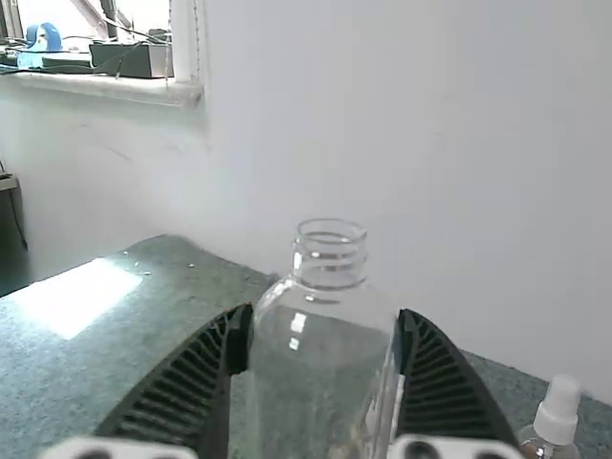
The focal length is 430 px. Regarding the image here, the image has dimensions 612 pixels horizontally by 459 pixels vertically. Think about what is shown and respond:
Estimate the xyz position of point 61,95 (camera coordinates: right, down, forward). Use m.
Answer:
(-0.520, -0.278, 0.889)

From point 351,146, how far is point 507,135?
189mm

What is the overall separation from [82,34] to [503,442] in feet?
3.699

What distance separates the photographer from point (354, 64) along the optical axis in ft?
1.745

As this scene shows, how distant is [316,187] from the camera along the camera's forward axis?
2.039 ft

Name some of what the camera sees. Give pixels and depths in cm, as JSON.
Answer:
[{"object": "open bottle", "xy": [321, 373], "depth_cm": 11.8}]

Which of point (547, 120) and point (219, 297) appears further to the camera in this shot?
point (219, 297)

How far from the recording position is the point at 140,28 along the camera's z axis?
32.12 inches

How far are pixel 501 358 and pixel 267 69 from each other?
19.60 inches

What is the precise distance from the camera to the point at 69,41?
98.2 centimetres

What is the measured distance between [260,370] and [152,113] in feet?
2.409

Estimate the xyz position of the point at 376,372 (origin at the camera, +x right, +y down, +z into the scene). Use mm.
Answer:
(17, 40, 123)

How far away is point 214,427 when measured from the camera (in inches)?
3.48

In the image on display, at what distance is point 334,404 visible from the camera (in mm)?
123

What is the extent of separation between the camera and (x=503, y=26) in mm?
435

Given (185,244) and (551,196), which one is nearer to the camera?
(551,196)

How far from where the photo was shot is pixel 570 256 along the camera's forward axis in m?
0.479

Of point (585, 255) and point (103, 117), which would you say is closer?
point (585, 255)
